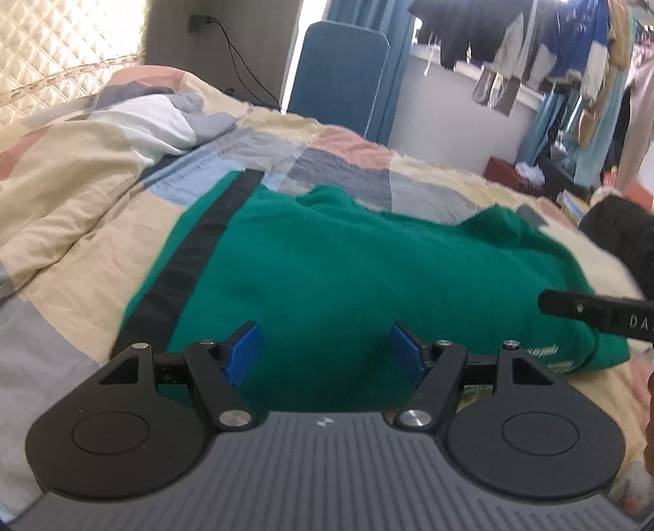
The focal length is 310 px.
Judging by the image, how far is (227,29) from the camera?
3.318 feet

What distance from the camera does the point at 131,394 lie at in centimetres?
6.1

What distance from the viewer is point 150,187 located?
0.40 m

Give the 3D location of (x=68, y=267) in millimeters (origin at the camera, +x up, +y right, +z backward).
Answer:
(-7, -271, -238)

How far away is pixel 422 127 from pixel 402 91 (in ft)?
1.04

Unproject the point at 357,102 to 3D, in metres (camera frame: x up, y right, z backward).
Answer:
(0.682, 0.133, -1.202)

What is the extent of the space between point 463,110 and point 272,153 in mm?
1996

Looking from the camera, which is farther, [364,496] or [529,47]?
[529,47]

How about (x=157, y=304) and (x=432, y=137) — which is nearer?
(x=157, y=304)

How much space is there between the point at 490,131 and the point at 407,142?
0.69 m

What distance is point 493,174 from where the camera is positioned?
2.06 metres

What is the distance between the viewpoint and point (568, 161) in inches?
55.97

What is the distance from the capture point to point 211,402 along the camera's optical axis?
6.6 centimetres

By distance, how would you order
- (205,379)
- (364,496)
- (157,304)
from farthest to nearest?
(157,304)
(205,379)
(364,496)

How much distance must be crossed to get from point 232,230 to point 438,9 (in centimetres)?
164.0

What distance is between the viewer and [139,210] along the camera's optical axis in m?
0.35

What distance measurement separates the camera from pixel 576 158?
1.24m
